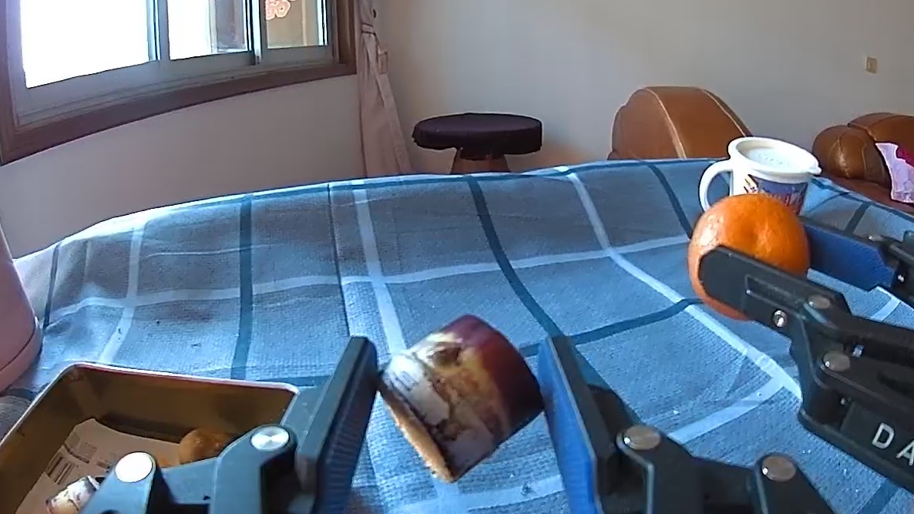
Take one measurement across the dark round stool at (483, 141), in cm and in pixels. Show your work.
Real size ~ 55.5 cm
Edges: (418, 145), (541, 138)
Size in pixels = sqrt((541 - 418)**2 + (145 - 138)**2) = 123 px
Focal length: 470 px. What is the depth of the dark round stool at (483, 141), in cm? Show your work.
Depth = focal length * real size / size in pixels = 470 * 55.5 / 123 = 212.1 cm
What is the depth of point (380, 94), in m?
2.331
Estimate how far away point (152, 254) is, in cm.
34.0
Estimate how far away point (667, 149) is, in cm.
132.1
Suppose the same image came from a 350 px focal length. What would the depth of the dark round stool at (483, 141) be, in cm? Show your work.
Depth = focal length * real size / size in pixels = 350 * 55.5 / 123 = 157.9 cm
